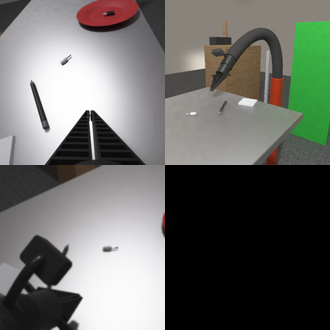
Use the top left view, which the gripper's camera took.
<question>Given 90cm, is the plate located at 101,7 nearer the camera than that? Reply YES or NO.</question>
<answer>YES.</answer>
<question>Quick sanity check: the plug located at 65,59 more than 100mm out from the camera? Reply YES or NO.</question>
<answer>YES.</answer>
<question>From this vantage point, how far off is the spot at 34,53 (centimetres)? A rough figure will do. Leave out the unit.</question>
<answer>38</answer>
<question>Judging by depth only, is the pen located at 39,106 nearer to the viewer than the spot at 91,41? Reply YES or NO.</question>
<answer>YES.</answer>
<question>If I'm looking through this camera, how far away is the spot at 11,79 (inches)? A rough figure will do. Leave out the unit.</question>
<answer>13</answer>
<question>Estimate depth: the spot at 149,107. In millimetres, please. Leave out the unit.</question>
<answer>204</answer>
